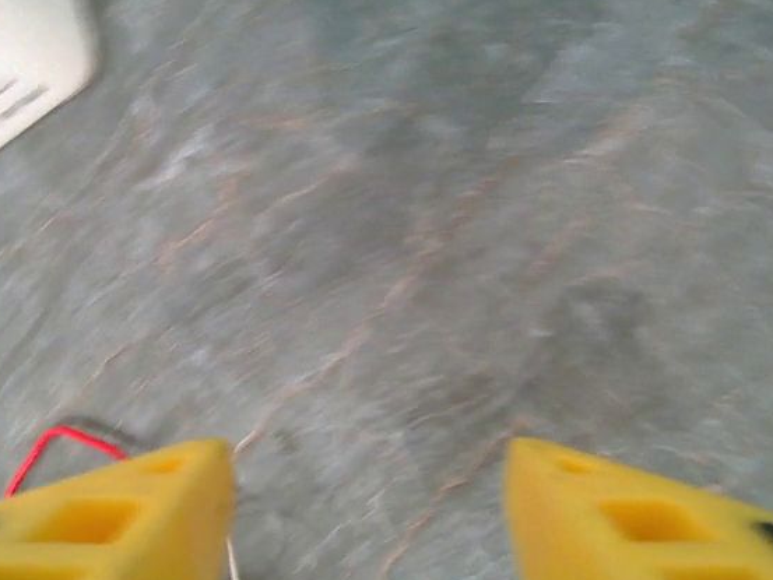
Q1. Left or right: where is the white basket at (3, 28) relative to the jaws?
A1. The answer is left.

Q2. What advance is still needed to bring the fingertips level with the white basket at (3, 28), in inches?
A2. Roughly 4.2 in ahead of the tips.

